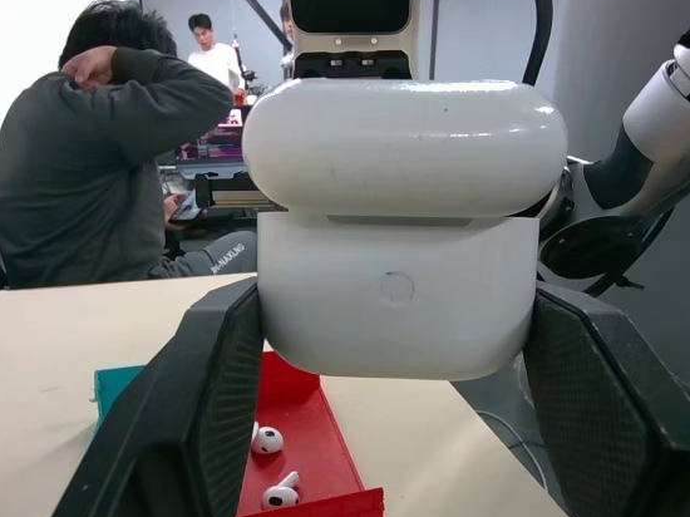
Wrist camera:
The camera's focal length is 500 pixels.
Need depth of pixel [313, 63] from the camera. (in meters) I'd estimate 0.179 meters.
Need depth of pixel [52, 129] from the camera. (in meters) I'd estimate 0.916 meters.
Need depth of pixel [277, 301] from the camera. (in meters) I'd estimate 0.091 meters.
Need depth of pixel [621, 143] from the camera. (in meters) I'd estimate 0.314 meters.
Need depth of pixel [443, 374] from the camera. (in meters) I'd estimate 0.090 meters.
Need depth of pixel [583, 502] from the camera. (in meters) I'd estimate 0.068 meters.
